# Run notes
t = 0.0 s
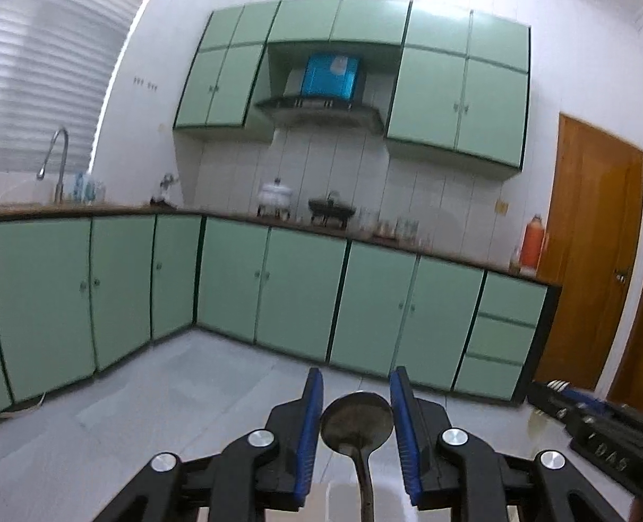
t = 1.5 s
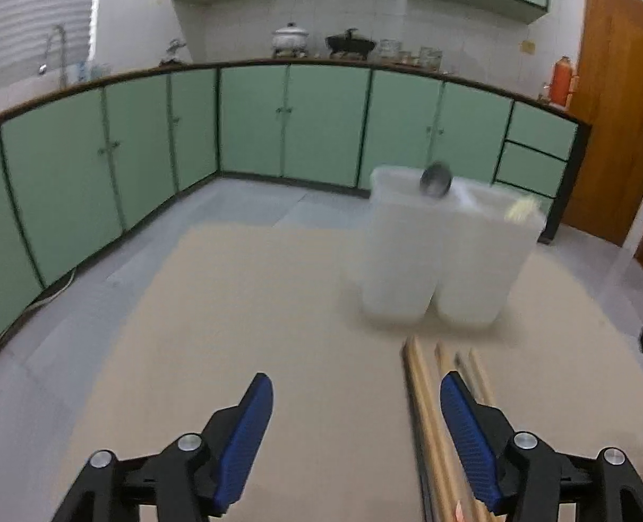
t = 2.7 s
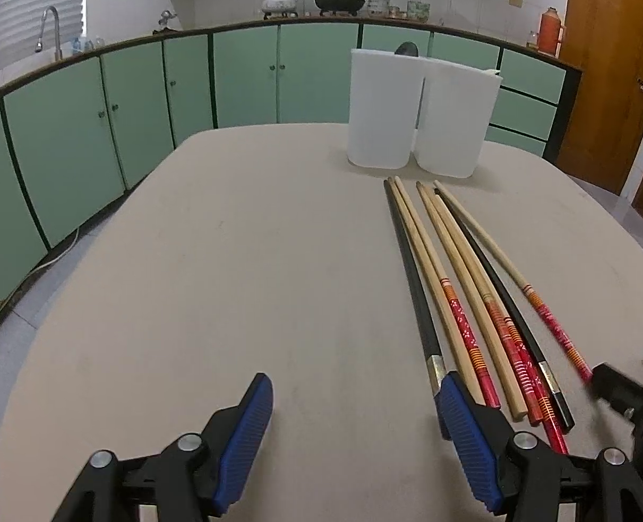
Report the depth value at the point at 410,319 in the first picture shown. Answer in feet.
5 feet
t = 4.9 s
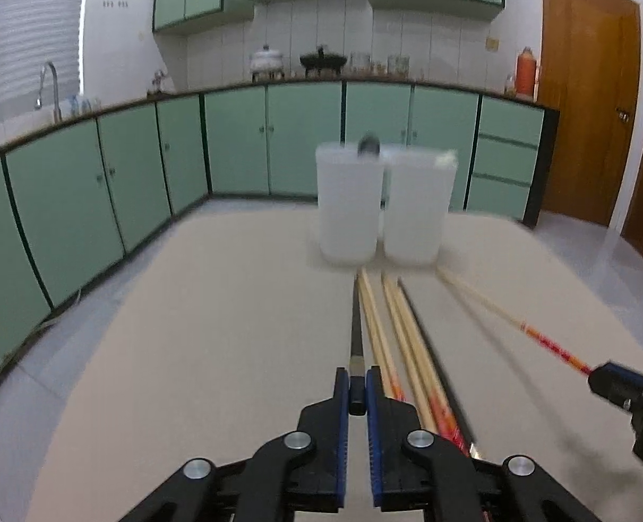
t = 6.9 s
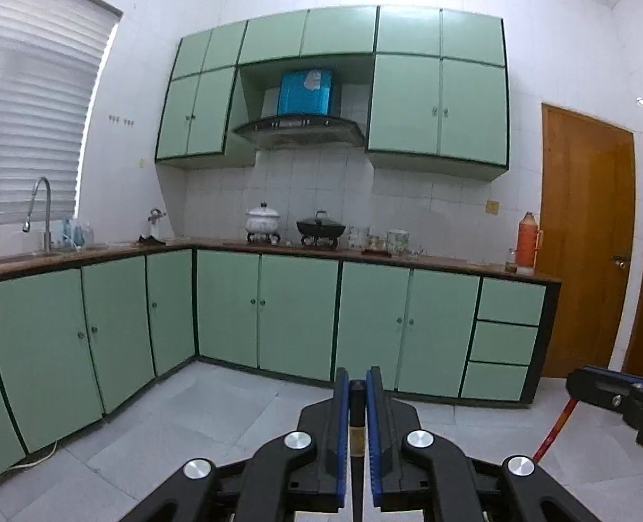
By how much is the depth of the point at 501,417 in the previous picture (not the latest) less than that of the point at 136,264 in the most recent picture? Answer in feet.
4 feet
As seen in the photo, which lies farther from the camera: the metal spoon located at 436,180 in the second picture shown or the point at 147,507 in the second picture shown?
the metal spoon located at 436,180 in the second picture shown
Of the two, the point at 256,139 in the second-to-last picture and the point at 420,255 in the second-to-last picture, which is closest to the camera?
the point at 420,255 in the second-to-last picture
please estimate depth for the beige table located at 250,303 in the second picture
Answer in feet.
1 foot
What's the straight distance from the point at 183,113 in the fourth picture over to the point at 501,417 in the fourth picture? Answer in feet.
7 feet
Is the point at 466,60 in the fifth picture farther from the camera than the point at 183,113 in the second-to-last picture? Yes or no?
no
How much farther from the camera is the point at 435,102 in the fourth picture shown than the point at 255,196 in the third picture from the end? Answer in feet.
4 feet
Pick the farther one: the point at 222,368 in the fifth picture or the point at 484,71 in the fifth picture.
the point at 222,368 in the fifth picture
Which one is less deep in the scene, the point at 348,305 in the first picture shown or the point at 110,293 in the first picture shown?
the point at 110,293 in the first picture shown
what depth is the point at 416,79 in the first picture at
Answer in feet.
5 feet
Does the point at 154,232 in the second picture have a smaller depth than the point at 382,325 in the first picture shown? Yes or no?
yes
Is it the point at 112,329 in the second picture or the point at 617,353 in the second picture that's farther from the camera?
the point at 112,329 in the second picture
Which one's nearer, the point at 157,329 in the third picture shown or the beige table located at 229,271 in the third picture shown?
the point at 157,329 in the third picture shown
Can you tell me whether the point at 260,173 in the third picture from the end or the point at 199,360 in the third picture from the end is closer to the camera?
the point at 199,360 in the third picture from the end
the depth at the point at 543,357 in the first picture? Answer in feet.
6 feet
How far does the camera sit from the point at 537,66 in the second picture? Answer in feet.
5 feet
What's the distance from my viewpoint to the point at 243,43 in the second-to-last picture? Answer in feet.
7 feet
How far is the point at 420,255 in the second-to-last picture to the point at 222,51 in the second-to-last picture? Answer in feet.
9 feet
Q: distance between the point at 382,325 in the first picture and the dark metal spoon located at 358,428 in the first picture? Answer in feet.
5 feet
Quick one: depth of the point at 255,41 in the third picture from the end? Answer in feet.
5 feet
